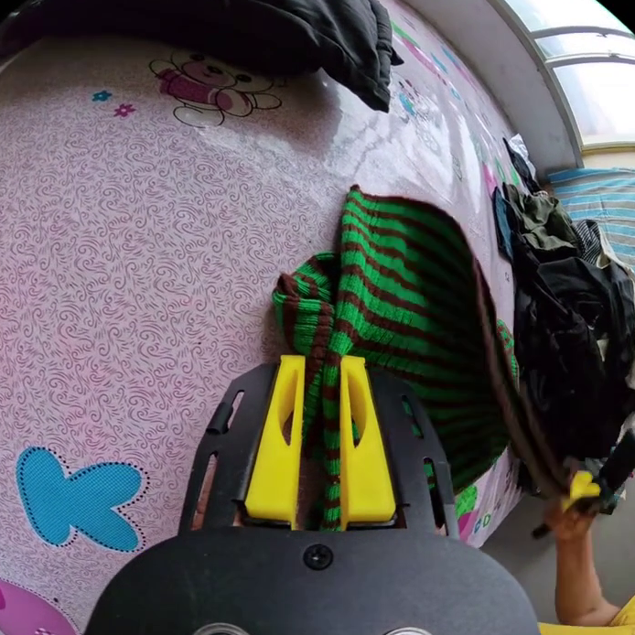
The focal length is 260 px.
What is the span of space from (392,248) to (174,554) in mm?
258

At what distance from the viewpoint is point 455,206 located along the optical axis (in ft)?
1.328

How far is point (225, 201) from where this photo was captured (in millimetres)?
182

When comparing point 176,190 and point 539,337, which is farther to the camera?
point 539,337

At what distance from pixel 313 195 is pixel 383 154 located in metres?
0.155

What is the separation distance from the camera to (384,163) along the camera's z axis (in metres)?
0.301

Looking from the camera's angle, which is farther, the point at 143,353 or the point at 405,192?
the point at 405,192

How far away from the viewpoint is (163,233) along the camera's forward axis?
156 mm

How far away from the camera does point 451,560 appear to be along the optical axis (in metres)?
0.035

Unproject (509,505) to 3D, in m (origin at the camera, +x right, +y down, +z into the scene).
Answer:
(0.845, 0.755, 0.711)

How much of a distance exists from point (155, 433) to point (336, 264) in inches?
7.53

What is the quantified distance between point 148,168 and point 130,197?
0.027m

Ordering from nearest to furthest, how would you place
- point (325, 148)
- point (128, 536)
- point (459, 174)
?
1. point (128, 536)
2. point (325, 148)
3. point (459, 174)

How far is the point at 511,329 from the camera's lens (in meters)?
0.563

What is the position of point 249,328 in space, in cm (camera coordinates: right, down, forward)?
(-5.0, 0.7, 18.7)

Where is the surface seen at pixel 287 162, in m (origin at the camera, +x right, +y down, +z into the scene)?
(-0.026, -0.144, 0.217)

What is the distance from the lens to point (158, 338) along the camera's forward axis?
0.491ft

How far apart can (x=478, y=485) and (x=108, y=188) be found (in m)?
0.773

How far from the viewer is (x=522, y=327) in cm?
57.8

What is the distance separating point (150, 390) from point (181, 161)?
17.0 centimetres

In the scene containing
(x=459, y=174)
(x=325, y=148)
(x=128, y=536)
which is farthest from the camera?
(x=459, y=174)

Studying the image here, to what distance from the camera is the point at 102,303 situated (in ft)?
0.428

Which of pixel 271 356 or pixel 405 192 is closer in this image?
pixel 271 356
